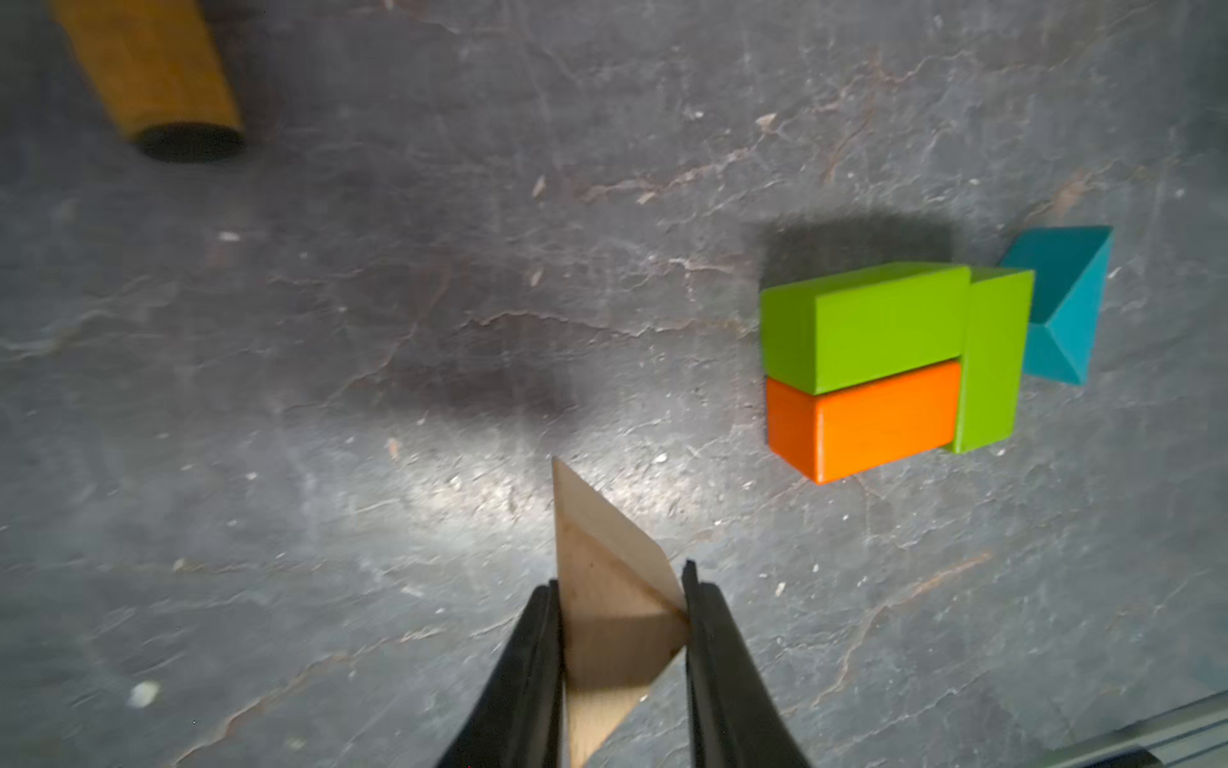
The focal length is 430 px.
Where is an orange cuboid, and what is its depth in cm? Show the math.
Location: (863, 418)
Edges: (768, 434), (956, 415)
Size in pixels = √((956 − 768)² + (434 − 415)²) = 189 px
Actual size ≈ 6.6 cm
Depth = focal length × actual size / size in pixels = 430 × 6.6 / 189 = 15.0 cm
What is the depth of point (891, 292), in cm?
13.5
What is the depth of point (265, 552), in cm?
12.9
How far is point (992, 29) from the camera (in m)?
0.157
